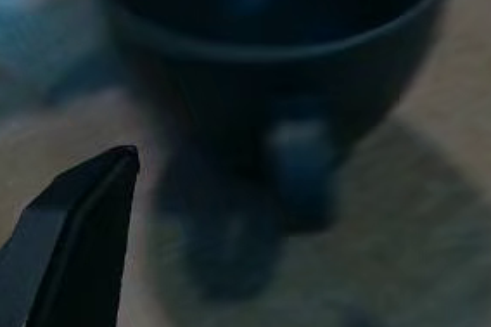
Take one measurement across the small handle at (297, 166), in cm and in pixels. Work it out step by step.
Actual size ≈ 1.3 cm
Endpoints: (268, 166), (332, 166)
Apparent size = 332 - 268 = 64 px
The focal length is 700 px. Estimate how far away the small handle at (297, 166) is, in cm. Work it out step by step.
Distance = focal length × actual size / apparent size = 700 × 1.3 / 64 = 14.2 cm
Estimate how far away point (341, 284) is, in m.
0.158
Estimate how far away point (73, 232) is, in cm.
7.9
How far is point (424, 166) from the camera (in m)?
0.186
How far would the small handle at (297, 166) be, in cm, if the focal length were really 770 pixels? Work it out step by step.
Distance = focal length × actual size / apparent size = 770 × 1.3 / 64 = 15.6 cm
